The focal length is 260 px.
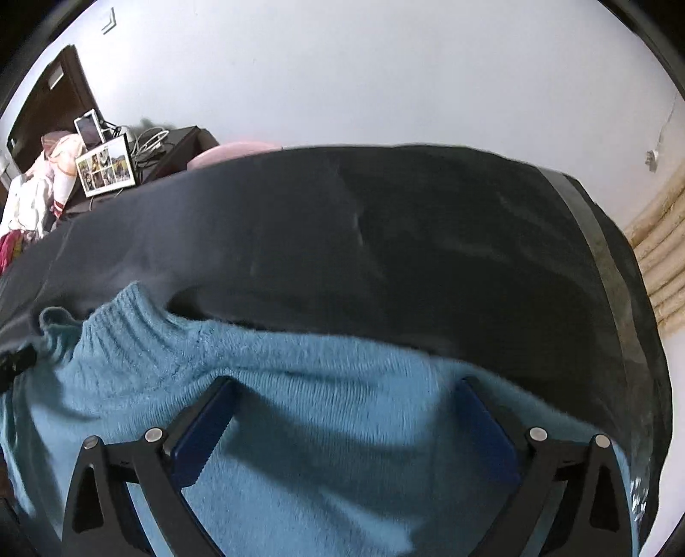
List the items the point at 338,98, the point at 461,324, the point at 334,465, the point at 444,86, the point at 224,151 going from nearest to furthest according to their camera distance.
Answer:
the point at 334,465
the point at 461,324
the point at 444,86
the point at 338,98
the point at 224,151

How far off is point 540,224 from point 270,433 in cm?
21.0

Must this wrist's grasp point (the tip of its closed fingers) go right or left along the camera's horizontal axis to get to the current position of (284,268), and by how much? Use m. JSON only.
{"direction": "left", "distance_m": 0.033}

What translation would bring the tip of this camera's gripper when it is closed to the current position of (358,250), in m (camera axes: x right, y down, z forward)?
(0.005, -0.062, 0.005)

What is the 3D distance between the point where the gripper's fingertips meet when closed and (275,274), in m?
0.062

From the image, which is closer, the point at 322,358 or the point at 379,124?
the point at 322,358

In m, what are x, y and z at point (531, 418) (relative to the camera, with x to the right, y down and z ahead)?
(0.086, 0.055, 0.090)

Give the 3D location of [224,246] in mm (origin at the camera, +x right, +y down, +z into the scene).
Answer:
(-70, -30, 137)

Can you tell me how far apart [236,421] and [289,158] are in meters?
0.171

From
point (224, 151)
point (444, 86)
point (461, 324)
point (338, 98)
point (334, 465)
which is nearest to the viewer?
point (334, 465)

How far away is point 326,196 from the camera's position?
0.151m

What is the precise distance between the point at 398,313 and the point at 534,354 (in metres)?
0.077

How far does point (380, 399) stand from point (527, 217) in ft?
0.519

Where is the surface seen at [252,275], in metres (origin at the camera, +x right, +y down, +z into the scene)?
(-0.049, -0.012, 0.129)

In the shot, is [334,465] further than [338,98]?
No

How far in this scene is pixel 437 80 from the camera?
401mm

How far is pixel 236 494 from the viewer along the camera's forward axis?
0.083m

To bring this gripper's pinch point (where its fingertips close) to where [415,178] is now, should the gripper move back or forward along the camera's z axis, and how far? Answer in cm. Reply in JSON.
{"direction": "forward", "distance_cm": 3.0}

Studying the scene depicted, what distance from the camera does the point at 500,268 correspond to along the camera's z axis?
0.131m

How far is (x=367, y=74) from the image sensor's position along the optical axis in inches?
16.77

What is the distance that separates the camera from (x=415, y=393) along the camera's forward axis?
10.0 cm

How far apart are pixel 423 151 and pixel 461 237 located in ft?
0.283

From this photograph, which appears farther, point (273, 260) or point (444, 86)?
point (444, 86)

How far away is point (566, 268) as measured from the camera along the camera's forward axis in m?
0.131

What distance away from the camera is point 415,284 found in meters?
0.126

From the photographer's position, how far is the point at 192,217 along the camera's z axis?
0.149m

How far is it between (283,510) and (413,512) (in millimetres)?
53
